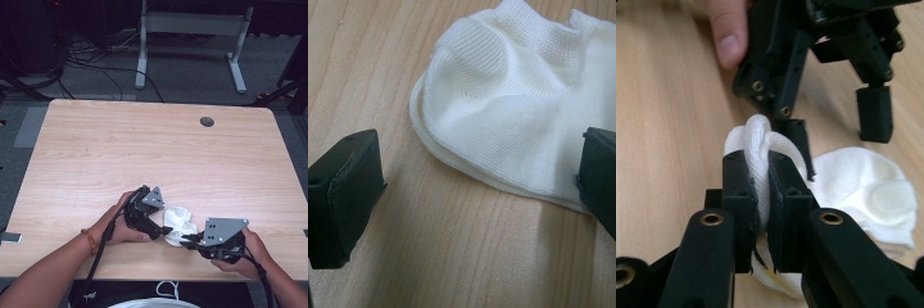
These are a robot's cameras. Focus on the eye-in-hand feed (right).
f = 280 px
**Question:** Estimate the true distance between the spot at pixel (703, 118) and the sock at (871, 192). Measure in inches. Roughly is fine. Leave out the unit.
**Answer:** 5

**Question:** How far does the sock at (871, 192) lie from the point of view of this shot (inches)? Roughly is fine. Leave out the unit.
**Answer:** 7

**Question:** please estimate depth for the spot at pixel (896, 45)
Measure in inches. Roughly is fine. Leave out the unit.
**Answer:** 8

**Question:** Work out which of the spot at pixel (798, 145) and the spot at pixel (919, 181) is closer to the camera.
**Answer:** spot at pixel (798, 145)

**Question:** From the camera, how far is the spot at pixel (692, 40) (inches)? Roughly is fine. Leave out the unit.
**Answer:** 9

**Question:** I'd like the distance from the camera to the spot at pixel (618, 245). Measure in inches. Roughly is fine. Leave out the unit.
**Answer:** 5

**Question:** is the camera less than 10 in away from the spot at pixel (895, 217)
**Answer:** yes

